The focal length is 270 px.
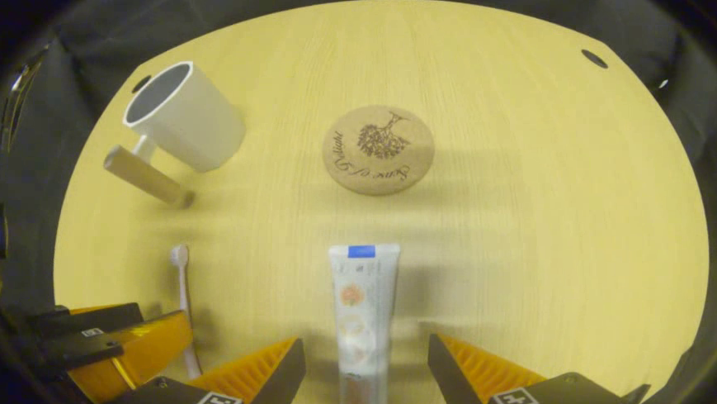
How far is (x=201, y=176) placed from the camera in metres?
0.242

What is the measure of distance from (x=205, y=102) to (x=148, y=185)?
9.0 cm

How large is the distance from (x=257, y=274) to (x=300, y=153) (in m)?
0.123

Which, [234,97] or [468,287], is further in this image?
[234,97]

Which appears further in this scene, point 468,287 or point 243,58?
point 243,58

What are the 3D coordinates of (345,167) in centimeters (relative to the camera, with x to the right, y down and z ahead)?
(-1.1, -3.2, 21.3)

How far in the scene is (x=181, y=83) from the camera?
0.484 ft

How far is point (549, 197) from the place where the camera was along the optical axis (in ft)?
0.592

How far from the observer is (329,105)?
0.248 metres

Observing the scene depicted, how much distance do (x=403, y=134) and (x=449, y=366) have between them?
0.195 m

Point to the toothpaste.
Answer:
(360, 332)

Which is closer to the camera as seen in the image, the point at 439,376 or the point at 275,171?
the point at 439,376

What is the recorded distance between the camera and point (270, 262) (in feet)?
0.643

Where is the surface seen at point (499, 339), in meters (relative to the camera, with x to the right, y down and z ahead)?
(0.102, 0.111, 0.147)

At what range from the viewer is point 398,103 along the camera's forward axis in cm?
23.7

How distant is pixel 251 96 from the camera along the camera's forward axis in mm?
277

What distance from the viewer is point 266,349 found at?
119mm

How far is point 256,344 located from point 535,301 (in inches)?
8.66
